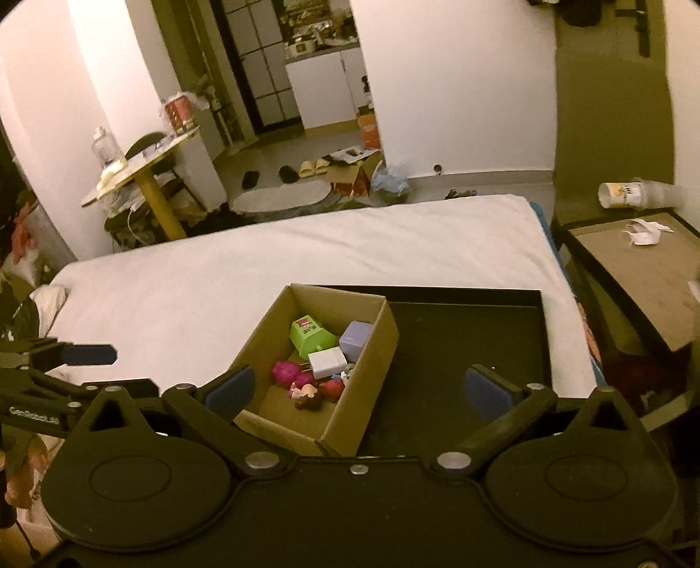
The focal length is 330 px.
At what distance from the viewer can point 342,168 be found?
167.8 centimetres

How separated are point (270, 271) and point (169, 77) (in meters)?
1.798

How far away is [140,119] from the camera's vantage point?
57.85 inches

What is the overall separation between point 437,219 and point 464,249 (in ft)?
0.384

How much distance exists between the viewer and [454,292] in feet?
1.668

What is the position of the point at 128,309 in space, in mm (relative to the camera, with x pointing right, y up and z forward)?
(-635, -49, 738)

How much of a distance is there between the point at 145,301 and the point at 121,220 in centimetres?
111.3

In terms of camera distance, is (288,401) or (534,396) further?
(288,401)

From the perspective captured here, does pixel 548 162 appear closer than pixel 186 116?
No

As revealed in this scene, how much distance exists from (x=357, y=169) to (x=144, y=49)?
1.536 meters

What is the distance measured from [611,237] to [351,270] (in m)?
0.588

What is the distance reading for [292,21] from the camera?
230.8cm

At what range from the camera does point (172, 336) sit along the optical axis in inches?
24.55

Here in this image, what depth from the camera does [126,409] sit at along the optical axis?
6.3cm

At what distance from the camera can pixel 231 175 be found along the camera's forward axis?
2534 millimetres

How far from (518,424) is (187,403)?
3.31 inches

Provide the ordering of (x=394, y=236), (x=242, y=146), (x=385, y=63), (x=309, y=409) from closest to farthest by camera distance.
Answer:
(x=309, y=409) < (x=394, y=236) < (x=385, y=63) < (x=242, y=146)

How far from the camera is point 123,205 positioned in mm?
1483

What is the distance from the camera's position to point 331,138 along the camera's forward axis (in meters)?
2.560

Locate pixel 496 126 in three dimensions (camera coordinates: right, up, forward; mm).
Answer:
(706, 845, 1417)

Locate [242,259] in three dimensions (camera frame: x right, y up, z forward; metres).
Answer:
(-0.280, 0.077, 0.753)

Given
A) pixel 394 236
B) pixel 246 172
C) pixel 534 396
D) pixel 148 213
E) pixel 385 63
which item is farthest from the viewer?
pixel 246 172

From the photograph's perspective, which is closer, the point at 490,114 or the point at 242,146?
the point at 490,114
